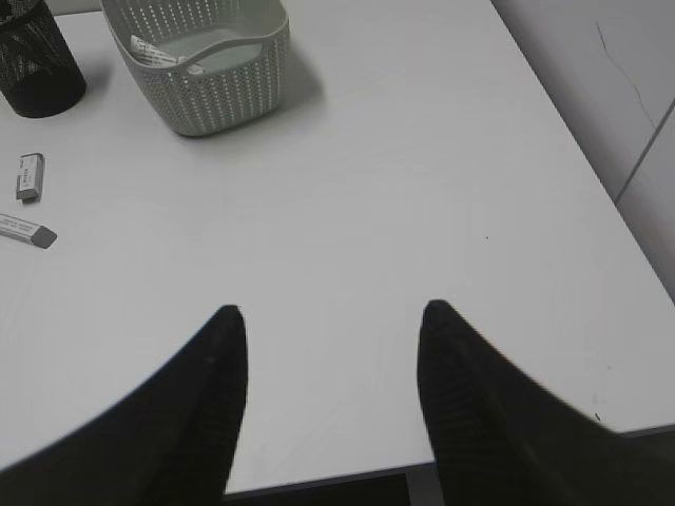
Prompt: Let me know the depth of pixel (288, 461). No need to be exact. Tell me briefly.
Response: Measured from the camera, pixel (288, 461) is 0.32 m away.

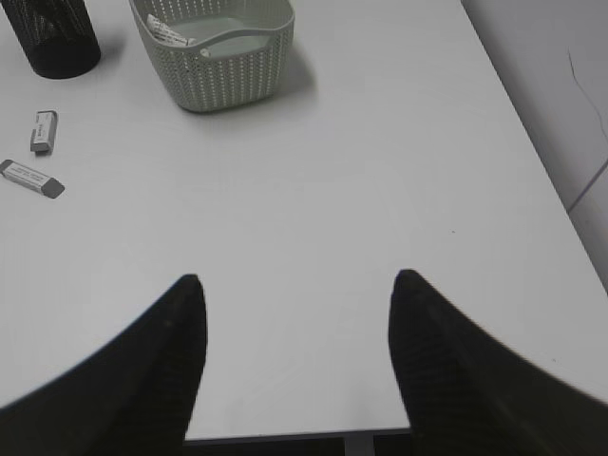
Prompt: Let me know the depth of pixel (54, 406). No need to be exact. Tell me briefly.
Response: Measured from the camera, pixel (54, 406) is 0.07 m away.

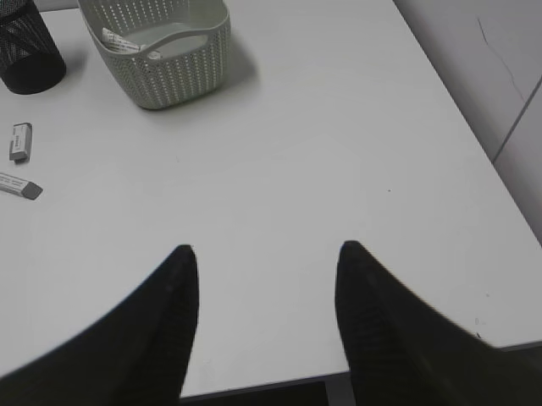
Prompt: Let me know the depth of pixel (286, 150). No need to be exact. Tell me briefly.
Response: Measured from the camera, pixel (286, 150) is 0.45 m away.

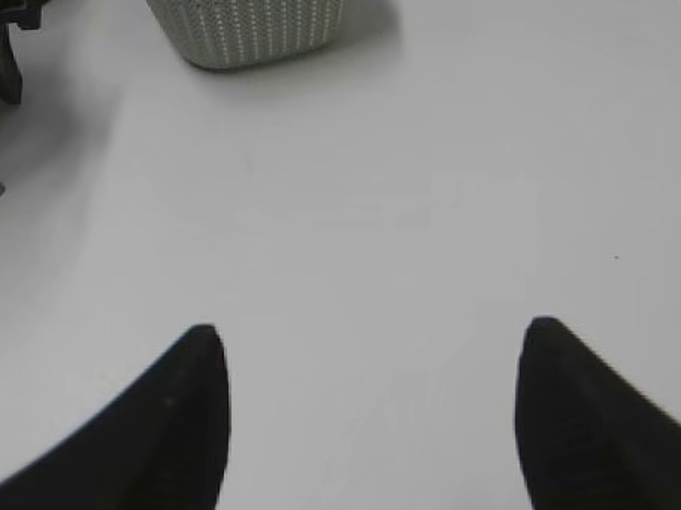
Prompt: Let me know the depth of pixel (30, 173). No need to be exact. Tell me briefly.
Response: Measured from the camera, pixel (30, 173) is 0.45 m away.

